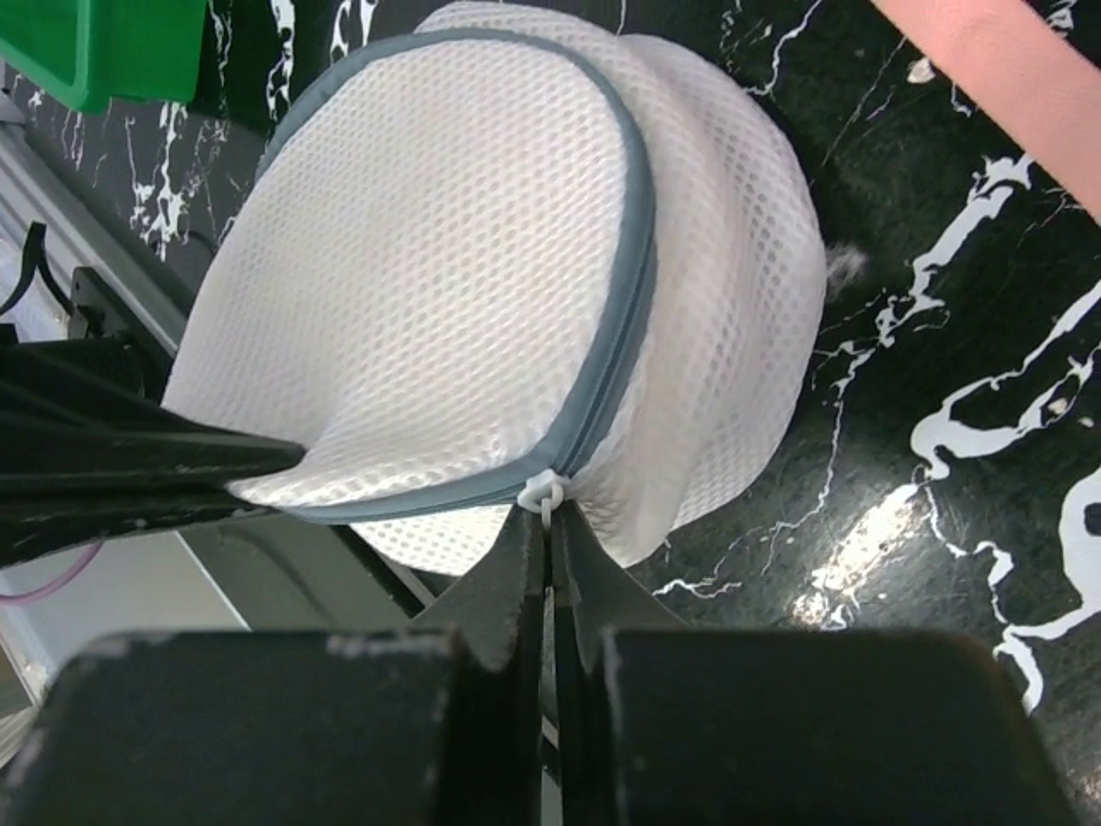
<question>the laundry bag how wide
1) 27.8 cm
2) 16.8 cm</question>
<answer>2</answer>
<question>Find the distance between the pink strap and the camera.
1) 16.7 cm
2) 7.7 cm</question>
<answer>1</answer>
